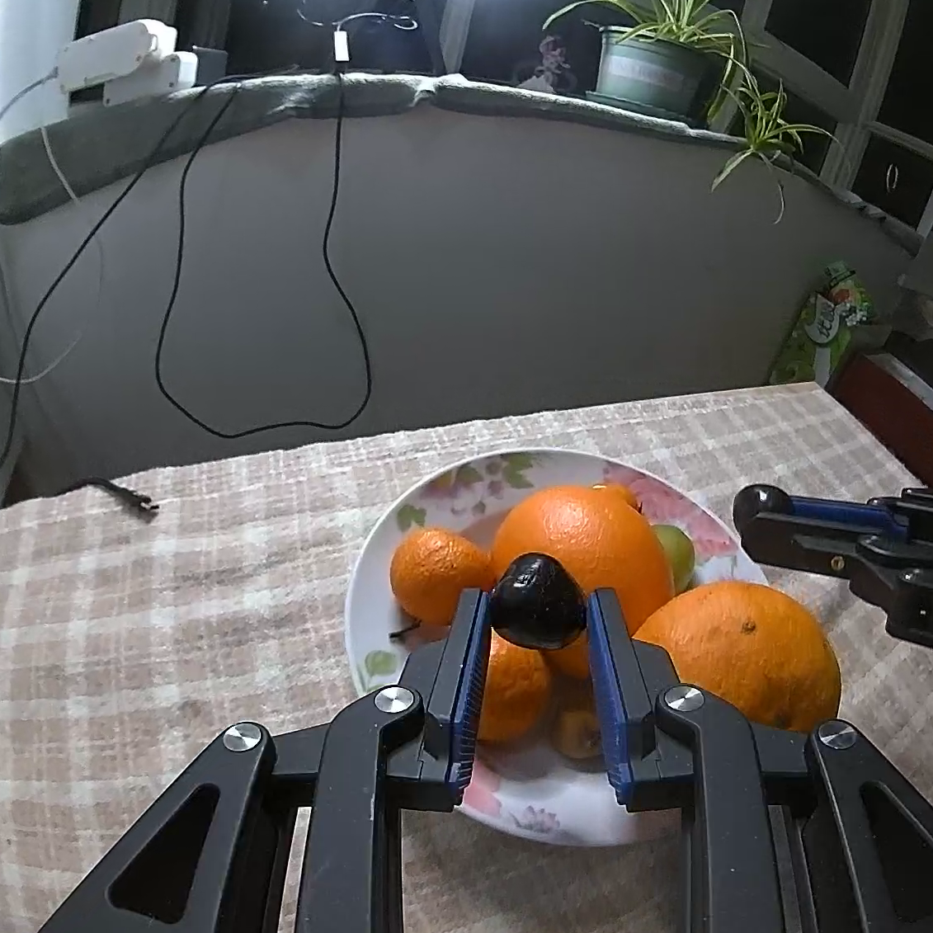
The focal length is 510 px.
### If the image were cropped to keep only x >= width / 2, would the green packet at (830, 329) be cut out?
no

### Pushing the potted plant from its right side in the image, would it travel toward the edge or the middle of the photo?
the middle

### Starting at the camera, which would the arm touch after the shorter straight move, the potted plant or the small dark fruit at (537, 610)?
the small dark fruit

### Would the potted plant mostly fit inside a crop of the image's right half?
yes

### Which side of the image has the green packet at (830, 329) in it, left or right?
right

